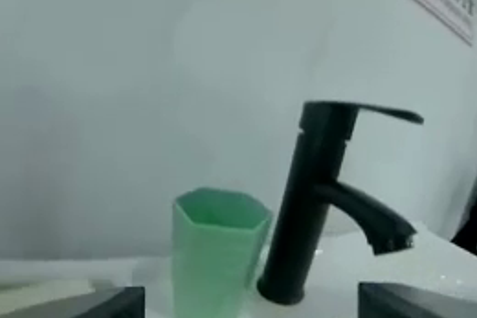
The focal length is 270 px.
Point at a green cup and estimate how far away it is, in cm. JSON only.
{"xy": [221, 256], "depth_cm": 16.6}
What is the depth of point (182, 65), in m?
0.246
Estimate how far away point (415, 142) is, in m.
0.428
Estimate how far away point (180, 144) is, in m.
0.265
